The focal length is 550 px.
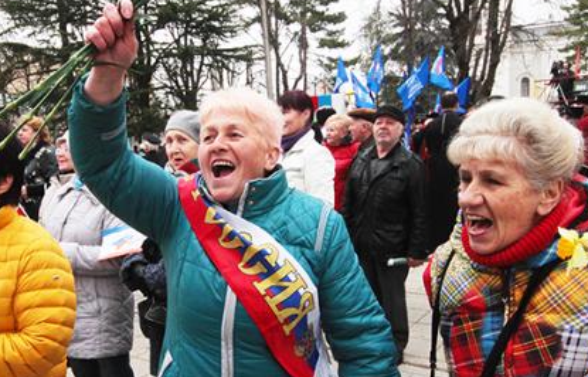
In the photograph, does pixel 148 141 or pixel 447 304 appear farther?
pixel 148 141

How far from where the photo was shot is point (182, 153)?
10.6 ft

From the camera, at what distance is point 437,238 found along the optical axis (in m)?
6.30

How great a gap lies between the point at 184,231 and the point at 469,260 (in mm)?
915

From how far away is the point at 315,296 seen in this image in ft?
5.64

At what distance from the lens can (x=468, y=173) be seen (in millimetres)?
1546

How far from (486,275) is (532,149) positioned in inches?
14.7

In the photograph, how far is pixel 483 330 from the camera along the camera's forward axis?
1477 mm

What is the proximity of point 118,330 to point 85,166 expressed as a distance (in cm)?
181

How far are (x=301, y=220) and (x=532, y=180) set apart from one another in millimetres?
727

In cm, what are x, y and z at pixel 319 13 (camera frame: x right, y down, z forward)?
(186, -1244, 3890)

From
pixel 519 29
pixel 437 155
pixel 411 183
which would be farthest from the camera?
pixel 519 29

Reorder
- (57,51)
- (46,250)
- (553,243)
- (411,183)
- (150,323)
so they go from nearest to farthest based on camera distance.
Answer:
(553,243) < (46,250) < (150,323) < (411,183) < (57,51)

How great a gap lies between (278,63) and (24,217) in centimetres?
3359

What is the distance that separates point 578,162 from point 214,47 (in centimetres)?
2342

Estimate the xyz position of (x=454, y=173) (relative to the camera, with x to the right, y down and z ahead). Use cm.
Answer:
(182, -17, 608)

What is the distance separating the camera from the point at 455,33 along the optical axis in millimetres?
16348

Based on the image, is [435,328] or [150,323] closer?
[435,328]

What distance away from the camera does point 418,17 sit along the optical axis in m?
31.0

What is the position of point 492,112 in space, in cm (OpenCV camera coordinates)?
(57, -22, 154)

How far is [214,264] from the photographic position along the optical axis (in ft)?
5.60

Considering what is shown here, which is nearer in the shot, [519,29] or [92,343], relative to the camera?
[92,343]

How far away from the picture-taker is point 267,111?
1901 millimetres
